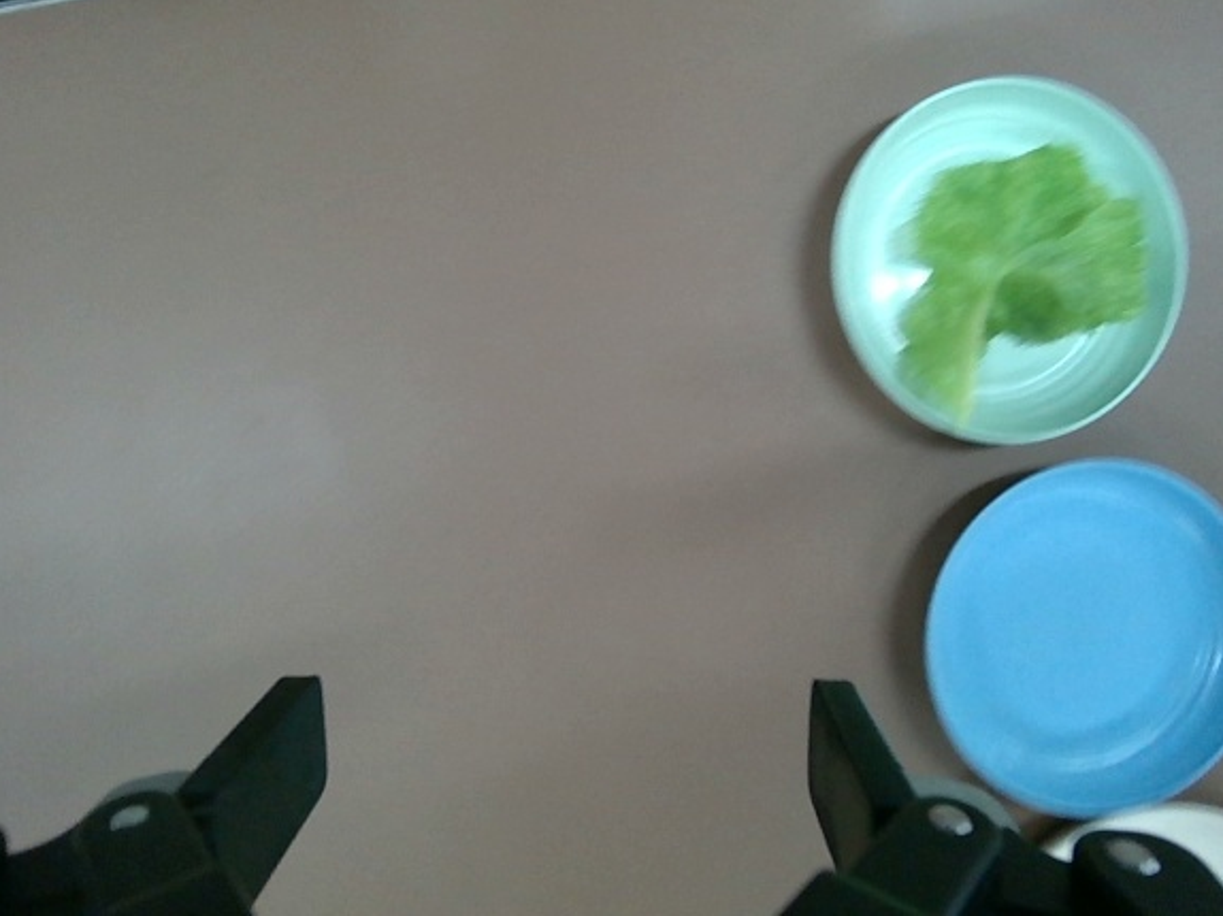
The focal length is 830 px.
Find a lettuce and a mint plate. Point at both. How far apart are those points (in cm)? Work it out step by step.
Lettuce: at (1017, 254), depth ~ 45.3 cm
Mint plate: at (870, 299), depth ~ 45.5 cm
Offset across the image ~ 8.5 cm
Depth offset = 45.5 - 45.3 = 0.2 cm
Straight-line distance = sqrt(offset across the image**2 + depth offset**2) = sqrt(8.5**2 + 0.2**2) = 8.5 cm
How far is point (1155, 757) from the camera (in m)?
0.465
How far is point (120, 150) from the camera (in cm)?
43.9
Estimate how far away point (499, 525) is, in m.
0.455
